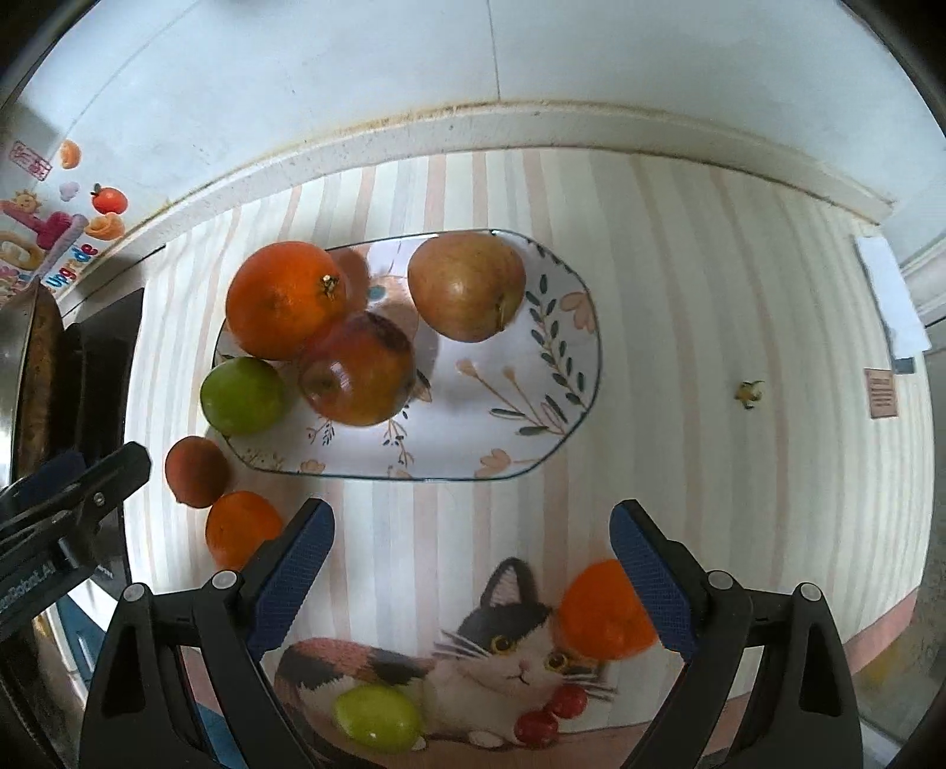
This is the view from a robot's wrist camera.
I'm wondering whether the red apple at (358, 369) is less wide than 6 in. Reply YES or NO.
YES.
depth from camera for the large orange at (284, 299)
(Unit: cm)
~18.1 cm.
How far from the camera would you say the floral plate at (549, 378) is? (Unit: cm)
~21.7 cm.
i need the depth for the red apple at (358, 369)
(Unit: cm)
~18.0 cm.
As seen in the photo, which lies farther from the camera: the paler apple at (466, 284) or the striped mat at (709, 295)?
The striped mat.
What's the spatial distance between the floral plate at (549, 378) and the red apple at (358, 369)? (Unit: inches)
~4.4 in.
